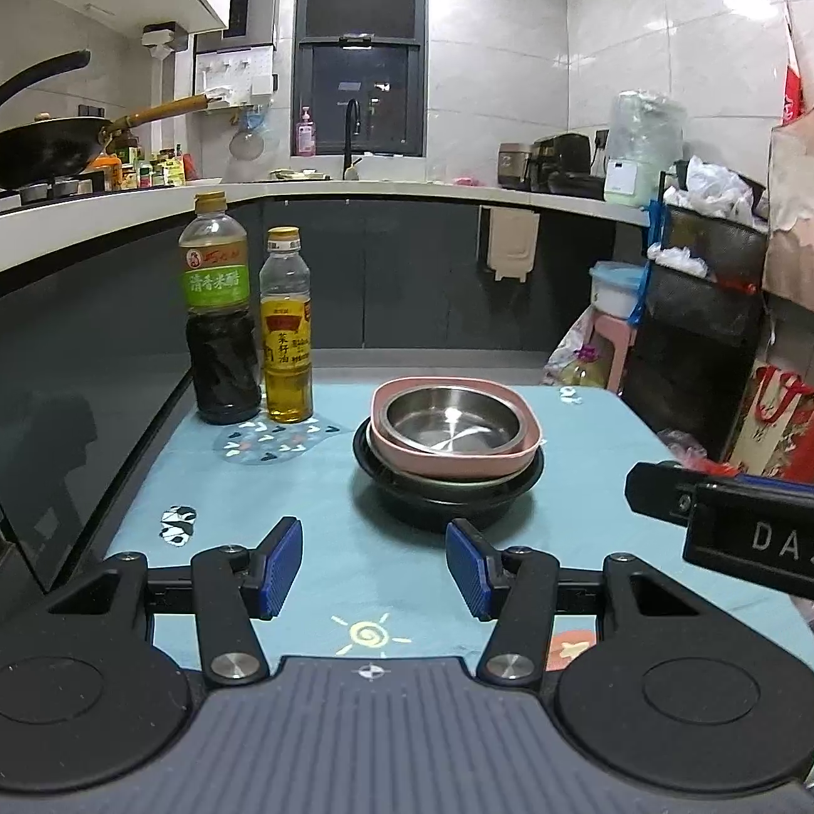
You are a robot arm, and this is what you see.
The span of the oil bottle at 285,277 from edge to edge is 5.4 centimetres.
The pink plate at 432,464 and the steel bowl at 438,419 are 9.9 centimetres apart.
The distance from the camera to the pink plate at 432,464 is 35.1 centimetres.
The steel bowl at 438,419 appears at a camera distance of 44.2 centimetres.
